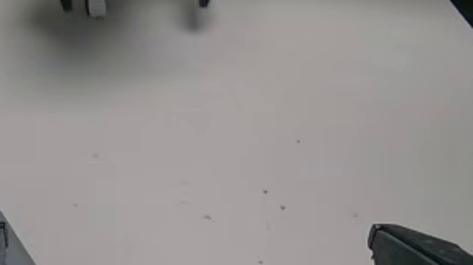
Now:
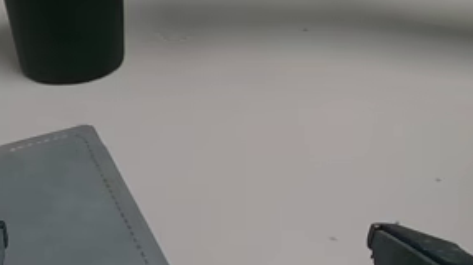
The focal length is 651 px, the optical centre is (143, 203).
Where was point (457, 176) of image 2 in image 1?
[318, 137]
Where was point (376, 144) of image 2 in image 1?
[238, 111]
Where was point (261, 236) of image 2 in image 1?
[135, 225]
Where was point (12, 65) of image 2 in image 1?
out of view
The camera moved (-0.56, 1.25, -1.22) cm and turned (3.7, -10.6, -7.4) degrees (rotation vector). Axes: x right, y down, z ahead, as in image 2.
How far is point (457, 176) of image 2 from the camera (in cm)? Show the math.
Match in image 1: (318, 137)
Lens distortion: small
With the camera's turn undone = (318, 137) rotated by (-3.7, 10.6, 7.4) degrees = (459, 209)
Parallax in y = 209 − 176 = 33 px
Pixels from centre = 209 − 203 = 6 px
Depth = (focal length × move down − pixels from centre × move ahead) ÷ parallax = (651 × 1.25 − 6 × (-1.22)) ÷ 33 = (813.75 − (-7.32)) ÷ 33 = 821.07 ÷ 33 = 24.9 cm
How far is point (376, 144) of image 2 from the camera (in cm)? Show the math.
Match in image 1: (238, 111)
Lens distortion: small
With the camera's turn undone = (238, 111) rotated by (-3.7, 10.6, 7.4) degrees = (374, 172)
Parallax in y = 172 − 144 = 28 px
Pixels from centre = 172 − 203 = -31 px
Depth = (focal length × move down − pixels from centre × move ahead) ÷ parallax = (651 × 1.25 − (-31) × (-1.22)) ÷ 28 = (813.75 − 37.82) ÷ 28 = 775.93 ÷ 28 = 27.7 cm
